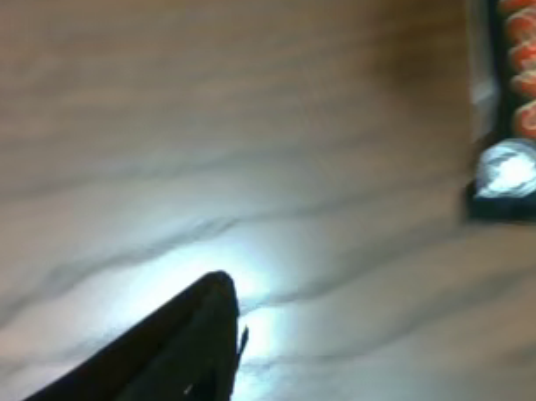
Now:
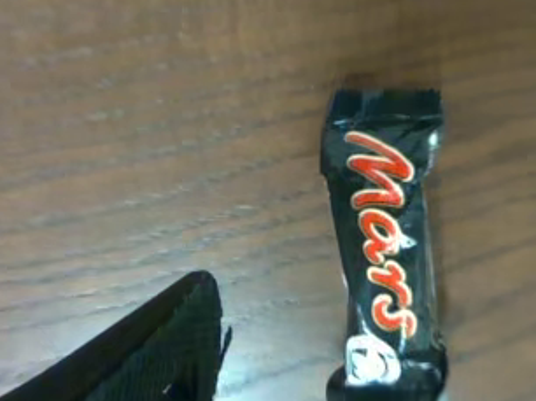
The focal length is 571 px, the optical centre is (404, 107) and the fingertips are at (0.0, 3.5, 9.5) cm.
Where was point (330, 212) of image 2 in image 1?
[468, 24]
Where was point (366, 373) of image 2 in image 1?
[501, 185]
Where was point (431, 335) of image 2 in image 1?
out of view
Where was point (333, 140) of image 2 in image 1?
out of view
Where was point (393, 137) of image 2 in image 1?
out of view
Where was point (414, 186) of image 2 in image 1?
out of view
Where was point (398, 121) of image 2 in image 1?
out of view
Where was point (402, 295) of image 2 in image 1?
out of view
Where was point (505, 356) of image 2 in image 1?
out of view
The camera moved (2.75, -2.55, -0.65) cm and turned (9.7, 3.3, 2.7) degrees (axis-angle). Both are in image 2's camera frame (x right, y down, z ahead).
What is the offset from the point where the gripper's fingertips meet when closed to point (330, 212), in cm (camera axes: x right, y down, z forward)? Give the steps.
Match in image 1: (468, 24)
Lens distortion: small
Corrected for the turn = (468, 24) rotated by (-9.7, -3.3, -2.7) degrees = (433, 119)
Parallax in x = 433 - 330 = 103 px
Pixels from centre = 433 - 404 = 29 px
Depth = (focal length * move right - pixels from centre * move ahead) / parallax = (571 * 2.75 - 29 * (-0.65)) / 103 = (1570.25 - (-18.85)) / 103 = 1589.1 / 103 = 15.4 cm
Right of the camera = (x - centre x) * depth / focal length = (330 - 404) * 15.4 / 571 = -2.0 cm
Down from the camera = (y - centre y) * depth / focal length = (212 - 107) * 15.4 / 571 = 2.8 cm
Offset = (right, down, depth) - fingertips = (-2.0, 2.8, 15.4) - (0.0, 3.5, 9.5) = (-2.0, -0.7, 5.9) cm
Between the fingers? no
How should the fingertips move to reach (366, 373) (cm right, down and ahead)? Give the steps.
Match in image 1: (501, 185)
Lens distortion: small
Corrected for the turn = (501, 185) rotated by (-9.7, -3.3, -2.7) degrees = (476, 282)
Parallax in x = 476 - 366 = 110 px
Pixels from centre = 476 - 404 = 72 px
Depth = (focal length * move right - pixels from centre * move ahead) / parallax = (571 * 2.75 - 72 * (-0.65)) / 110 = (1570.25 - (-46.8)) / 110 = 1617.05 / 110 = 14.7 cm
Right of the camera = (x - centre x) * depth / focal length = (366 - 404) * 14.7 / 571 = -1.0 cm
Down from the camera = (y - centre y) * depth / focal length = (373 - 107) * 14.7 / 571 = 6.8 cm
Offset = (right, down, depth) - fingertips = (-1.0, 6.8, 14.7) - (0.0, 3.5, 9.5) = (-1.0, 3.3, 5.2) cm
Between the fingers? no
